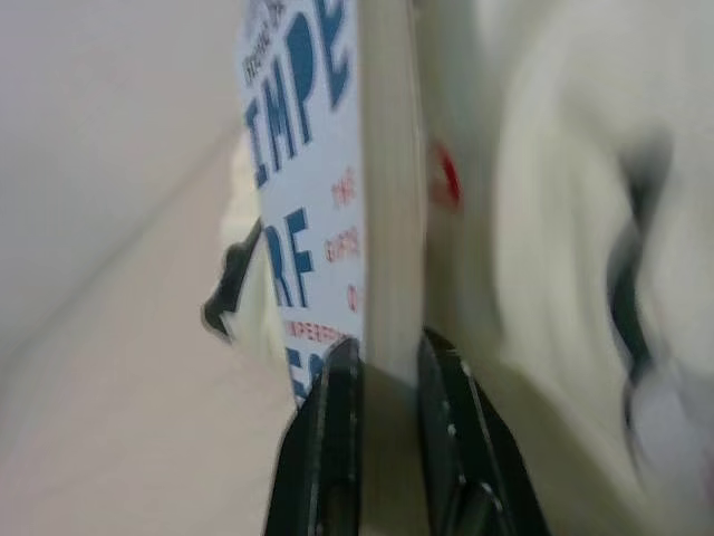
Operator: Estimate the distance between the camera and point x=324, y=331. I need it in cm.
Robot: approx. 13.5 cm
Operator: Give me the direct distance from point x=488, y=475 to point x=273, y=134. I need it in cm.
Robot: approx. 13.1 cm
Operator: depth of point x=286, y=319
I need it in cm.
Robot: approx. 17.5 cm
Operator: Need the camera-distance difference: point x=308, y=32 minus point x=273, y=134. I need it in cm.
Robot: approx. -4.1 cm
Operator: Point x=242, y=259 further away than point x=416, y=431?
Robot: yes
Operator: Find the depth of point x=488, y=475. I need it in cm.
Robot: approx. 6.8 cm
